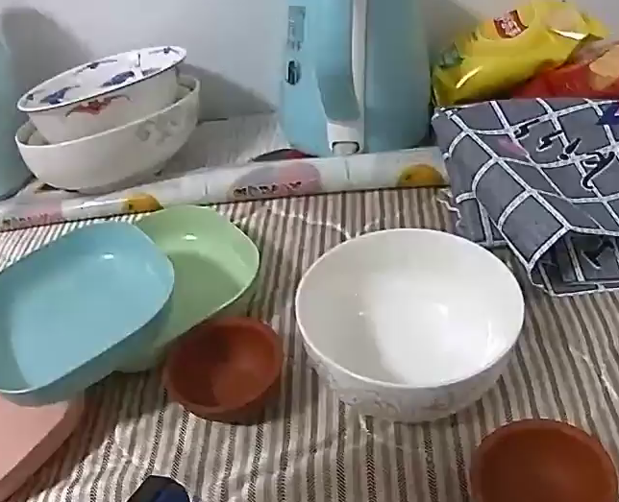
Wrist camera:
For the spot at pixel column 354, row 475 and the spot at pixel column 482, row 493, how much farther from the camera is the first, in centimeters? Tell me briefly. Answer: About 4.2 cm further away.
For the spot at pixel column 490, row 168 and the spot at pixel column 315, row 352, how much farther from the camera is the first, in centimeters? Tell me briefly. Answer: About 11.9 cm further away.
For the spot at pixel column 221, row 161 and the spot at pixel column 541, row 447, how much farther from the camera is the first, in centimeters? Tell me briefly. Answer: About 31.6 cm further away.
What's the distance to the spot at pixel column 17, row 159 from the camera position, in centimeters? Tell me briefly. Answer: Depth: 60.4 cm.
